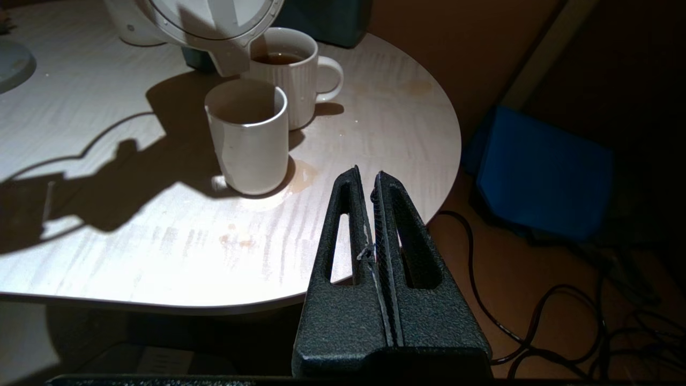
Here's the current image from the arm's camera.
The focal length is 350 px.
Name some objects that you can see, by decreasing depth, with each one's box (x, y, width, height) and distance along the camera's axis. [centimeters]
black cable: [571, 270, 36, 94]; 62.6 cm
black cable: [589, 326, 75, 54]; 59.6 cm
black cable: [508, 348, 84, 33]; 59.3 cm
white mug: [243, 27, 101, 103]; 41.8 cm
white mug: [205, 79, 84, 116]; 35.5 cm

